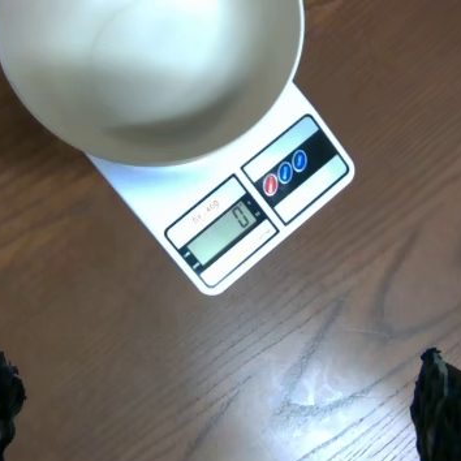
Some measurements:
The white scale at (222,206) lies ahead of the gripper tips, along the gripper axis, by 22 cm.
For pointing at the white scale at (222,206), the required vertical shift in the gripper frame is down.
